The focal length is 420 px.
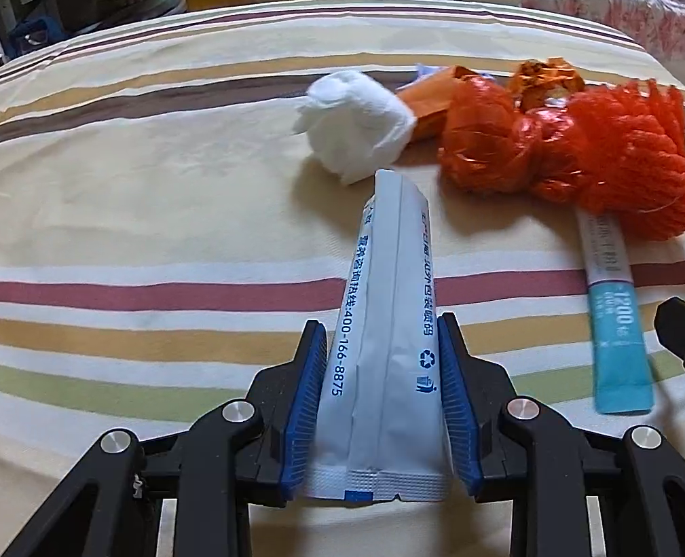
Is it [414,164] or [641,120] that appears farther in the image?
[414,164]

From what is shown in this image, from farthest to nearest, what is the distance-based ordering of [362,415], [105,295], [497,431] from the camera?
1. [105,295]
2. [362,415]
3. [497,431]

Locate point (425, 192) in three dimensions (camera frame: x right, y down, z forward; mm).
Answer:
(35, -37, 174)

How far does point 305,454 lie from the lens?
0.282ft

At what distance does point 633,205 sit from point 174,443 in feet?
0.56

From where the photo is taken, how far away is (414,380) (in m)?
0.10

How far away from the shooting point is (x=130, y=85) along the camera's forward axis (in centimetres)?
24.6

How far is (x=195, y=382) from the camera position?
0.13 m

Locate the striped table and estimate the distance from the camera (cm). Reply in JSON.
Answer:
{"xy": [102, 248], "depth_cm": 16.2}

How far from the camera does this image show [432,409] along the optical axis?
98mm

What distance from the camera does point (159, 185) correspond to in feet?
0.60

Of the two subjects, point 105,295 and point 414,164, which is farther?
point 414,164

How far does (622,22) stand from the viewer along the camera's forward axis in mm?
600

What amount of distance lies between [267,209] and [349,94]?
0.06 meters

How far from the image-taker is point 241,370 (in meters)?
0.13

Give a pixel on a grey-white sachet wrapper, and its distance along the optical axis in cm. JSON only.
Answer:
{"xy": [384, 310], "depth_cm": 10.8}

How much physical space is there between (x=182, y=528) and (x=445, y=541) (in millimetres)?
78

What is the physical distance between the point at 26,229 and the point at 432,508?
0.22 m

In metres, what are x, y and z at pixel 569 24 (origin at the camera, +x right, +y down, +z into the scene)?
(0.222, -0.247, 0.309)
